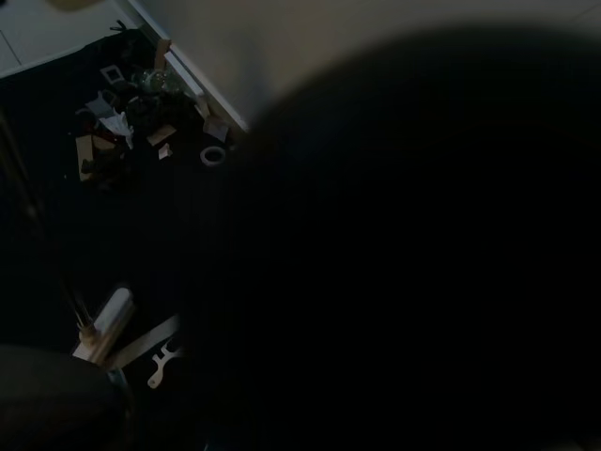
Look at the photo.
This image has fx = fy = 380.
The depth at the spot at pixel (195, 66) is 85.5 cm.
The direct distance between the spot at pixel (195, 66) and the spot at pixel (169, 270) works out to 46.2 cm.
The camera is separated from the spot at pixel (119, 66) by 97.2 cm.
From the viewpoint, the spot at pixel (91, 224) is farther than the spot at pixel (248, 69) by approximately 13.5 cm.
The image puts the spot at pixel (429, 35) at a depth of 31.3 cm.
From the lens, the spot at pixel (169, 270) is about 72.8 cm away.
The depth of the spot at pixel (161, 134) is 88.0 cm.
